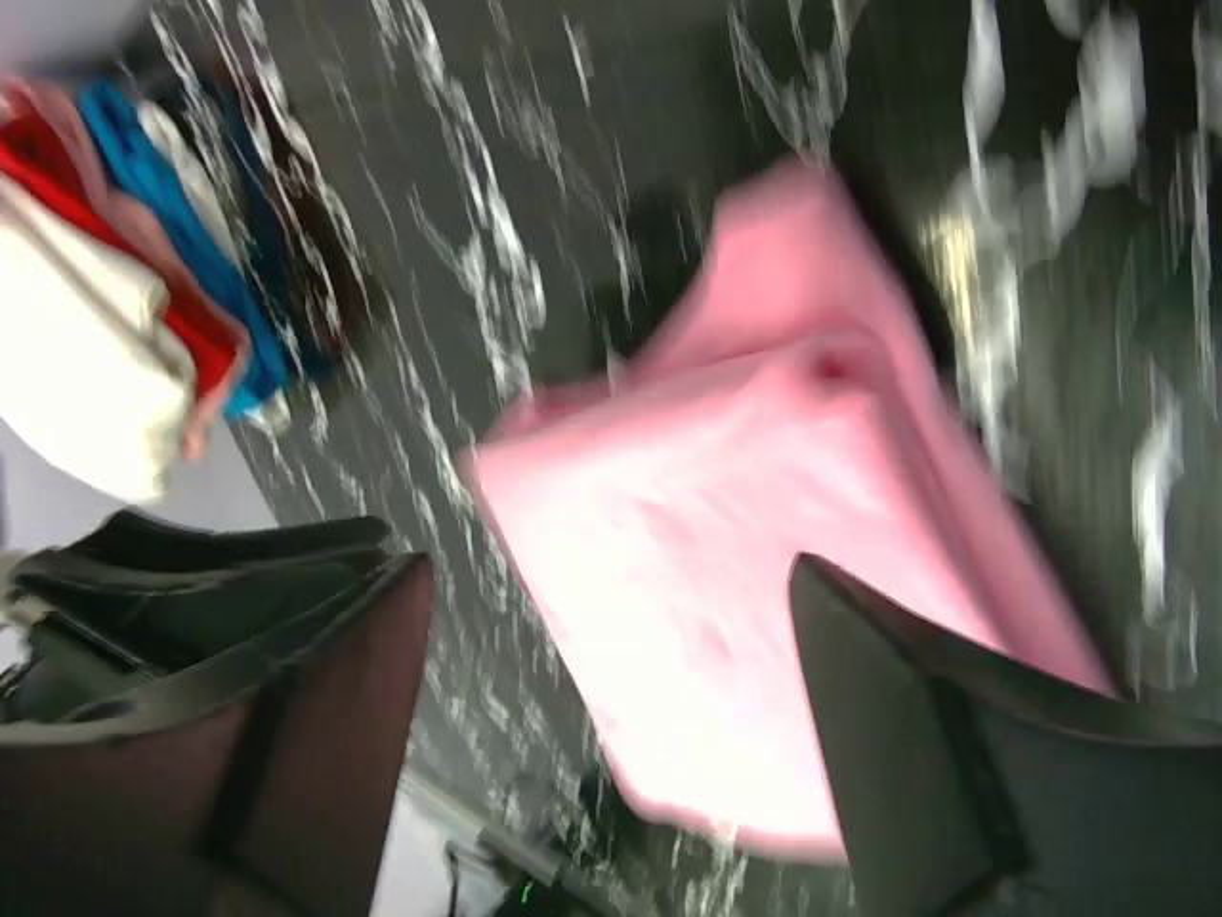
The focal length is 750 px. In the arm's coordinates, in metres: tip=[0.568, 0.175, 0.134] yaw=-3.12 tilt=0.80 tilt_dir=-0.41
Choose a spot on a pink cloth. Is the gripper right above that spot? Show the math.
Pink cloth: pixel (804, 390)
Where the gripper would land: (868, 384)
Error right in the image ≈ -0.016 m
Error up in the image ≈ -0.006 m
Image right, in the arm's axes = (cos(yaw), sin(yaw)) = (cos(-3.12), sin(-3.12)) = (-1.000, -0.022)
Image up, in the arm's axes = (-sin(yaw), cos(yaw)) = (0.022, -1.000)
Move = error right × image right + error up × image up = -0.016 × (-1.000, -0.022) + (-0.006) × (0.022, -1.000) = (0.016, 0.006) m
Goal = tip + move = (0.568, 0.175) + (0.016, 0.006) = (0.584, 0.181) m
Length of the move = √(0.016² + 0.006²) = 0.017 m
Lined up (within 0.02 m)? 0.017 < 0.02, so yes
